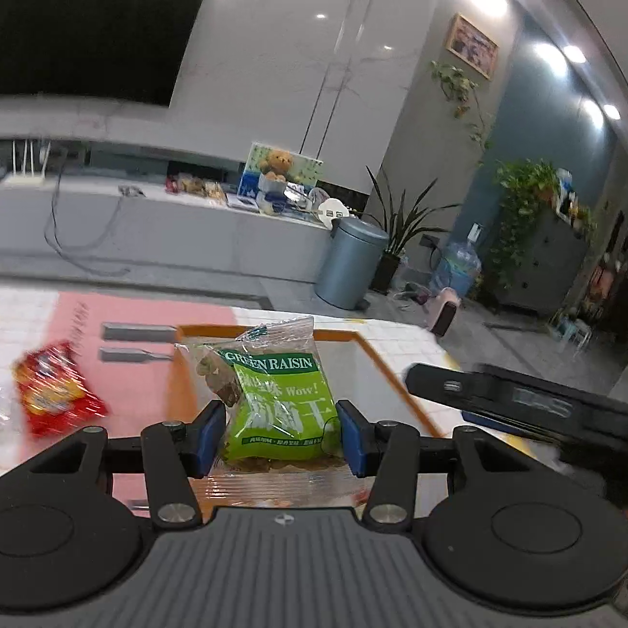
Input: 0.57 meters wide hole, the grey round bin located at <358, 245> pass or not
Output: Yes.
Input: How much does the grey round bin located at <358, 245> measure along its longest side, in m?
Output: Around 0.42 meters.
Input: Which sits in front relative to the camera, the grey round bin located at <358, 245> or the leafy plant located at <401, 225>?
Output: The grey round bin.
